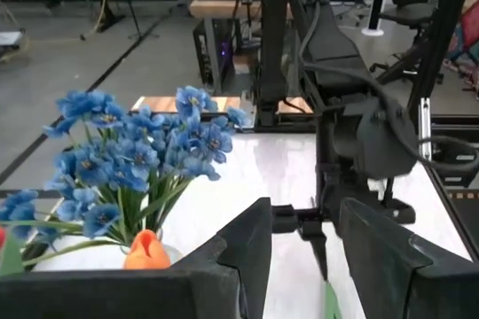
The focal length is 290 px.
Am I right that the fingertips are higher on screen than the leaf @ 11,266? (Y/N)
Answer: Y
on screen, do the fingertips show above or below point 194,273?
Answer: above
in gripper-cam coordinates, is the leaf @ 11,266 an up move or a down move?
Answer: down
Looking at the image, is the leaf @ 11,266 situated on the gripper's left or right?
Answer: left
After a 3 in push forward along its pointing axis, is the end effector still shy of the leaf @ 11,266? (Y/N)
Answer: N
